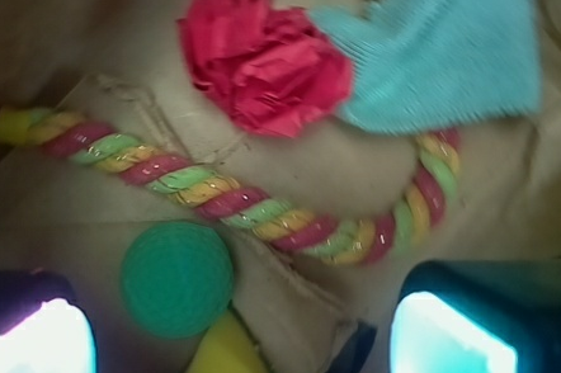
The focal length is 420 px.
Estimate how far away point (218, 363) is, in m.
0.15
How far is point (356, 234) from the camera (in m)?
0.17
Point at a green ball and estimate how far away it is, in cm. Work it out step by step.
Position in the image: (177, 281)
Opposite edges: (177, 222), (177, 338)
Size in pixels = 338 − 222 = 116 px
Physical size ≈ 4.2 cm
Depth = focal length × physical size / size in pixels = 420 × 4.2 / 116 = 15.2 cm
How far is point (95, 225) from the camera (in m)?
0.18
